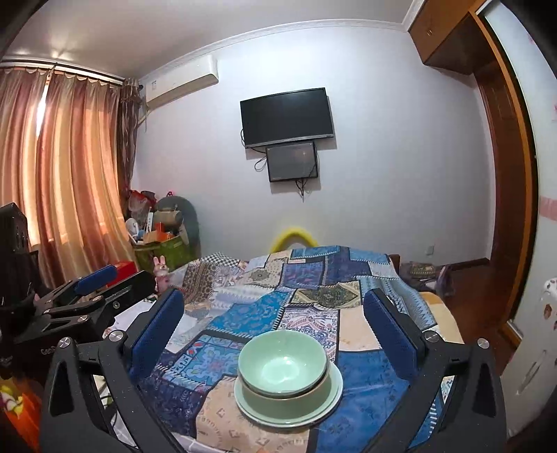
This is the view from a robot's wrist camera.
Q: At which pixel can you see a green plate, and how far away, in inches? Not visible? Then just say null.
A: x=336, y=387, 11 in
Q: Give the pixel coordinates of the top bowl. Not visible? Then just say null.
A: x=283, y=365
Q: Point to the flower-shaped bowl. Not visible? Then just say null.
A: null
